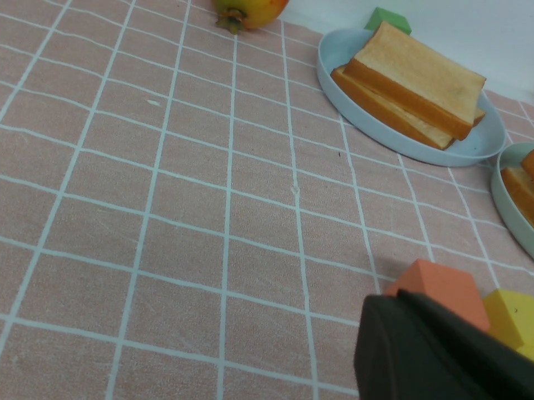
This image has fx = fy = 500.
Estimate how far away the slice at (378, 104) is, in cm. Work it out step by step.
Actual size ≈ 11.0 cm
Endpoints: (331, 73), (445, 148)
Size in the image = √((445 - 331)² + (148 - 73)²) = 136 px
Distance = focal length · actual size / size in the image = 500 · 11.0 / 136 = 40.4 cm
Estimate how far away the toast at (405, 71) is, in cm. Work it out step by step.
Actual size ≈ 10.6 cm
Endpoints: (363, 47), (475, 111)
Size in the image = √((475 - 363)² + (111 - 47)²) = 129 px
Distance = focal length · actual size / size in the image = 500 · 10.6 / 129 = 41.1 cm
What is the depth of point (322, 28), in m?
0.525
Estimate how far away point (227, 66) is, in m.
0.409
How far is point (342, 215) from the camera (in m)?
0.324
